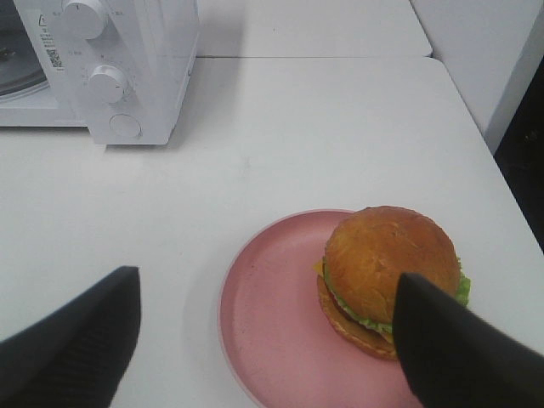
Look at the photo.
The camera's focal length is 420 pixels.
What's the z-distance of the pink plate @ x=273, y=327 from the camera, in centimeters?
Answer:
Roughly 36.5 cm.
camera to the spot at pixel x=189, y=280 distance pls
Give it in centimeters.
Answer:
Roughly 40.9 cm.
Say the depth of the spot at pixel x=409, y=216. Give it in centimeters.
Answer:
Roughly 32.8 cm.
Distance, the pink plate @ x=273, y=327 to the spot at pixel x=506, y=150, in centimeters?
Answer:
Roughly 42.6 cm.
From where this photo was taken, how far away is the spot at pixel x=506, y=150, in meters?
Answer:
Roughly 0.588 m.
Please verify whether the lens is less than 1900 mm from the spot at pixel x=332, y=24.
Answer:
Yes.
